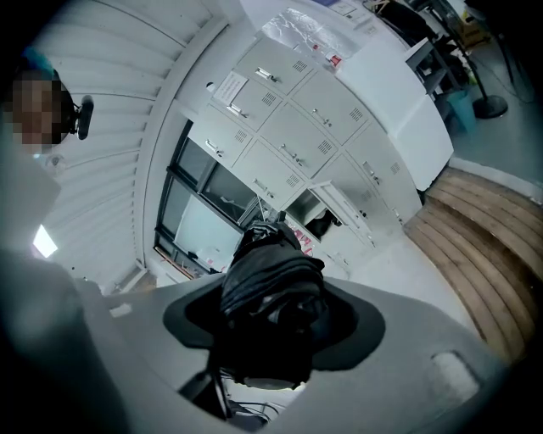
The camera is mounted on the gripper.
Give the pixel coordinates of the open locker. [319, 215]
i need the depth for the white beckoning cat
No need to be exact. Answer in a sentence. I don't see any white beckoning cat in this image.
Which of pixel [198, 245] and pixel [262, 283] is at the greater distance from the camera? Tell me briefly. Probably pixel [198, 245].
